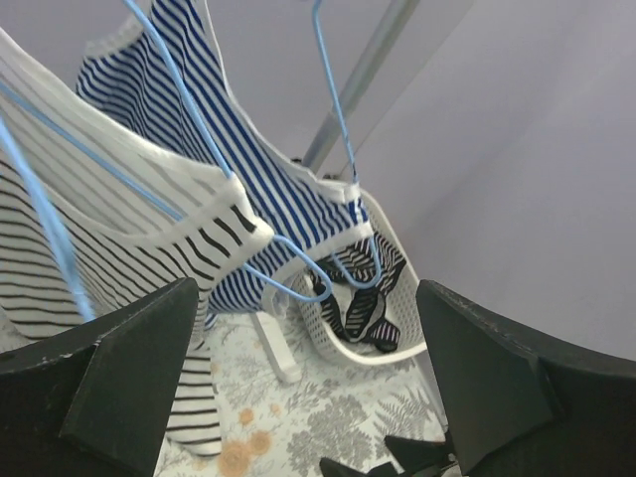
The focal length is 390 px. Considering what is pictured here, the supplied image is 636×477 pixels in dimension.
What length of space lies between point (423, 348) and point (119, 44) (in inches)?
22.96

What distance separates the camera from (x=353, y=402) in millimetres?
626

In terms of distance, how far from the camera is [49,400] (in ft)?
0.221

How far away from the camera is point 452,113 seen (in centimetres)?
69.0

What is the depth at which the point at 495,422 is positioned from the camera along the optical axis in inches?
3.49

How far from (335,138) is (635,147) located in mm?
392

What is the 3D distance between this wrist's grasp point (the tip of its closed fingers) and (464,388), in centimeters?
6.5

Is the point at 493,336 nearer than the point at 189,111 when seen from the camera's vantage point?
Yes

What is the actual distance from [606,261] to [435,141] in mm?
339

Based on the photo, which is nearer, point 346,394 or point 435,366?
point 435,366

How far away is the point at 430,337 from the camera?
0.449 feet

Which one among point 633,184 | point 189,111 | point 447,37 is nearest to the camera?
point 189,111

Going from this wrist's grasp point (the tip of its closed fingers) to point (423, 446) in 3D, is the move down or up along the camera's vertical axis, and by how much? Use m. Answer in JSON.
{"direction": "down", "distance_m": 0.192}

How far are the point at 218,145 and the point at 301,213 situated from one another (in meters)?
0.097

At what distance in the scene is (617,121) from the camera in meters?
0.499

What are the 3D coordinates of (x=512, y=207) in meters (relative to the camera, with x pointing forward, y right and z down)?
(0.615, 0.321, -0.055)

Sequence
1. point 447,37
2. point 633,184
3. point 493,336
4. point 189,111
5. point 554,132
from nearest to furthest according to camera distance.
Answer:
point 493,336 < point 189,111 < point 633,184 < point 554,132 < point 447,37

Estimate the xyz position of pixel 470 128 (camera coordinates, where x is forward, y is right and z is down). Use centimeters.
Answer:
(66.3, 27.4, -19.4)

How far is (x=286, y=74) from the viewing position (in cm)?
65.4

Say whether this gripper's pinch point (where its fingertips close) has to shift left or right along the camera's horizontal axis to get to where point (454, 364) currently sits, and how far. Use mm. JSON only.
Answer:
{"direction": "right", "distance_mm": 44}

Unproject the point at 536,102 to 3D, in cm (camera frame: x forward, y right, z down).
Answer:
(57.6, 33.8, -20.8)

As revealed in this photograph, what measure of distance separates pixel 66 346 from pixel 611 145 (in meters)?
0.634

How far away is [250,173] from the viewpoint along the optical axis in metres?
0.357

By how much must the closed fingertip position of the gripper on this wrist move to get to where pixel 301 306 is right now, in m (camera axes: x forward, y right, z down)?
(0.508, -0.013, 0.090)

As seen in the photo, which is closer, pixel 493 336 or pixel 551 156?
pixel 493 336

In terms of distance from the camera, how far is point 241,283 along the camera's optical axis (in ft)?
1.313

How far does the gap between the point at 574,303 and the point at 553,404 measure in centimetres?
59.1
